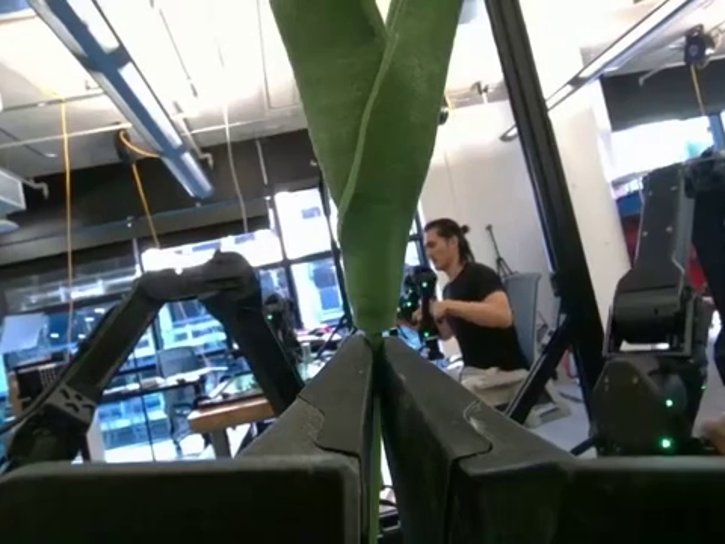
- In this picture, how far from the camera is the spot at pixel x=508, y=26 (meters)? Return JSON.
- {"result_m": 0.68}
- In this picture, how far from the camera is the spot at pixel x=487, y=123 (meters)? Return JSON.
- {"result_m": 5.12}
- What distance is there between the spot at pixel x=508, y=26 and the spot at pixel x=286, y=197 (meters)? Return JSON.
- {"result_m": 4.42}
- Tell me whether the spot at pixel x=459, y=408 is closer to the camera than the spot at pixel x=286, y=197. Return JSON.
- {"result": true}
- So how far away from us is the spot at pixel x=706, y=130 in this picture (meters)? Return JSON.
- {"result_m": 5.11}
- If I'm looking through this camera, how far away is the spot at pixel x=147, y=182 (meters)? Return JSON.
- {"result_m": 4.70}
